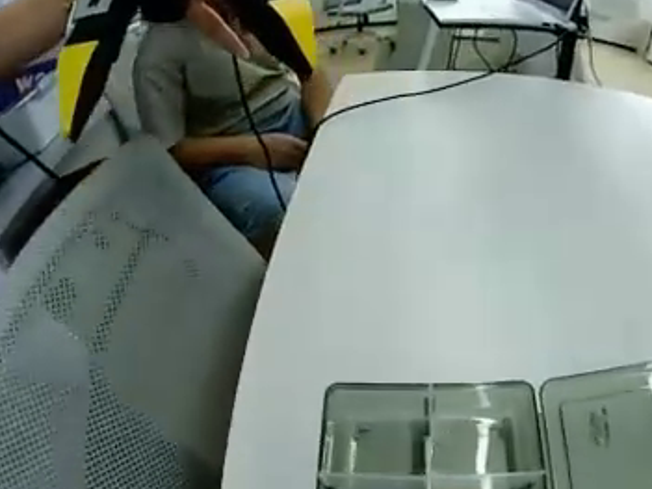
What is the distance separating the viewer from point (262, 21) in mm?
175

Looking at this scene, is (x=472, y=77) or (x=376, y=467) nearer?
(x=376, y=467)

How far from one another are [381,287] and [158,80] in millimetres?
771

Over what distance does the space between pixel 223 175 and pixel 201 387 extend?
696mm

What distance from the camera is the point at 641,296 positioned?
0.822 ft

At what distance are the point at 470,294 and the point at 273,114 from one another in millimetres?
887

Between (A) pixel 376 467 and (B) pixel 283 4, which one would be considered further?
(A) pixel 376 467

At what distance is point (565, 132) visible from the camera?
454 mm

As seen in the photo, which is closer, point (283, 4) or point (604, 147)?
point (283, 4)

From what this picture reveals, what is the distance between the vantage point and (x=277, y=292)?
327 millimetres

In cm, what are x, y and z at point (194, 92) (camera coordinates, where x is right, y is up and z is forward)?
(-32.6, 37.1, 85.3)

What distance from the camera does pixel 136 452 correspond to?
0.220m

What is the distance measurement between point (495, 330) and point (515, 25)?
24.79 inches

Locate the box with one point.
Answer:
(433, 454)

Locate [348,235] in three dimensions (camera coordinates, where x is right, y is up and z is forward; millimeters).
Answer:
(20, 9, 361)

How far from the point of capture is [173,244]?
0.294 m

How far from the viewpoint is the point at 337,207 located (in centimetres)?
39.4

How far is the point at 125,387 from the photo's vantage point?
0.773 feet
